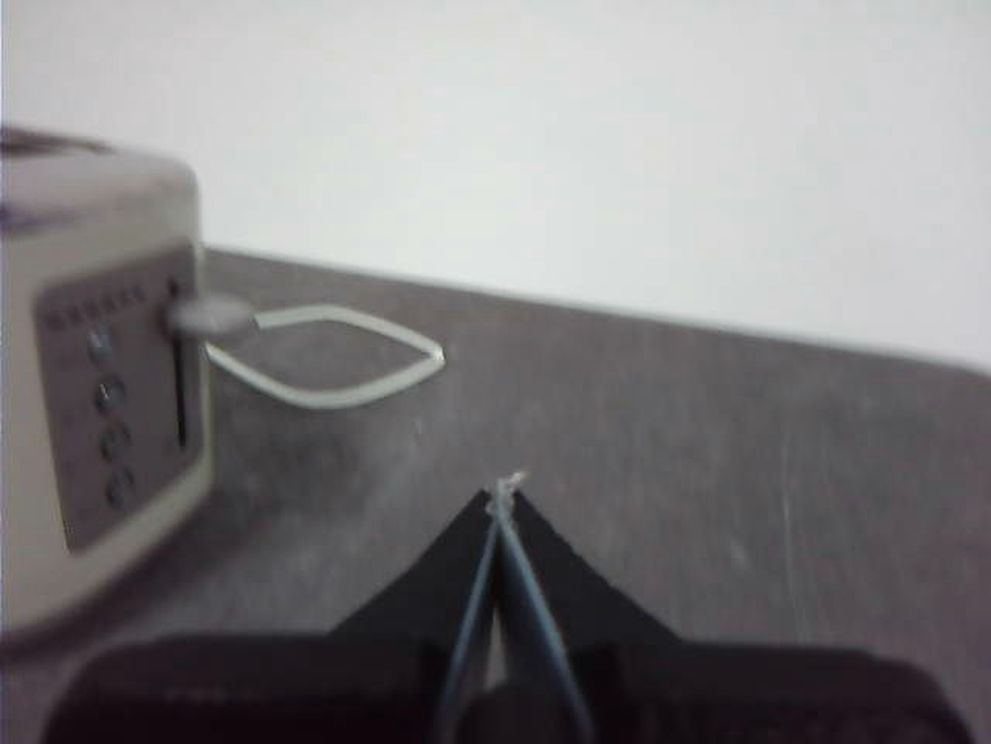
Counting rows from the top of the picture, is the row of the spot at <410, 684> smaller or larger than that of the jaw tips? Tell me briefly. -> The row number is larger for the spot at <410, 684>.
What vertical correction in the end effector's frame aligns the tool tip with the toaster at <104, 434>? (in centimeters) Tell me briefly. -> Move 4.6 centimeters down.
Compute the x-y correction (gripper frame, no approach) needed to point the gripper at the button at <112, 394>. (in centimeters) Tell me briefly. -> Shift 14.9 centimeters left and 3.2 centimeters down.
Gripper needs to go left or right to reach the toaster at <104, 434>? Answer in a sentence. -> To center on the toaster at <104, 434>, the arm must translate left.
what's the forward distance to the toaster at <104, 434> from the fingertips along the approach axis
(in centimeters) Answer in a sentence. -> In the pointing direction, the distance still to close between the jaws and the toaster at <104, 434> is 13.3 centimeters.
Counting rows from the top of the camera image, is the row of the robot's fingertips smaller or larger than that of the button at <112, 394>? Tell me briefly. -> The row number is larger for the robot's fingertips.
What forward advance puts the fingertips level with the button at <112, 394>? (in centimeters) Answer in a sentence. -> Moving straight along its axis, the tool tip reaches the level of the button at <112, 394> after 13.8 centimeters.
